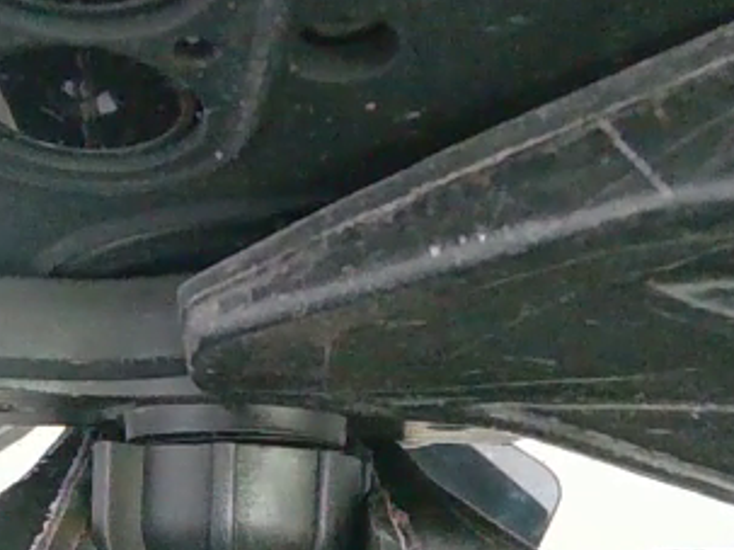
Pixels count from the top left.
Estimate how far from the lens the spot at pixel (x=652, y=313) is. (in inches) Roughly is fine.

3 inches

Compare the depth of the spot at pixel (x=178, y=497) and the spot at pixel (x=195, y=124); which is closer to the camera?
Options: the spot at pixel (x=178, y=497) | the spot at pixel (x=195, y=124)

the spot at pixel (x=195, y=124)

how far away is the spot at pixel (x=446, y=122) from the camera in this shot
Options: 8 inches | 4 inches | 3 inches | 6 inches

3 inches

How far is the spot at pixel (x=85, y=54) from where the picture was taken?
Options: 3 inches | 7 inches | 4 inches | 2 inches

3 inches

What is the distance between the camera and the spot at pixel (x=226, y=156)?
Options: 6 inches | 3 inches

3 inches

